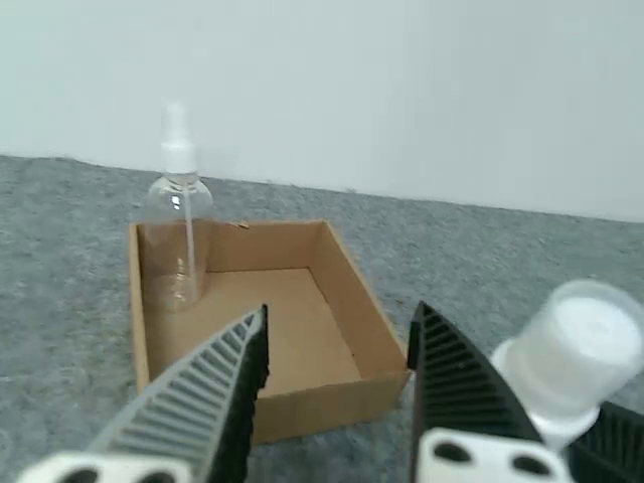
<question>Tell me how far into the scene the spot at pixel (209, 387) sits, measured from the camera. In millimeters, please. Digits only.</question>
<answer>95</answer>
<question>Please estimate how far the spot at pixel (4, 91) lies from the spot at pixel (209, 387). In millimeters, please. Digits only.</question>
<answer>480</answer>
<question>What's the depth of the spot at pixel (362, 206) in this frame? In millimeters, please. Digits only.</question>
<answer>522</answer>
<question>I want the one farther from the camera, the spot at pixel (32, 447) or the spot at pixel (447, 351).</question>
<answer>spot at pixel (32, 447)</answer>
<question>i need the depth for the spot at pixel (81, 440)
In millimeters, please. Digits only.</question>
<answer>228</answer>
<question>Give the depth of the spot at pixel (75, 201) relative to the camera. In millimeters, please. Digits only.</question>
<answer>389</answer>
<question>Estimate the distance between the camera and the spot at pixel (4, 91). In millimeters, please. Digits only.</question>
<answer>438</answer>
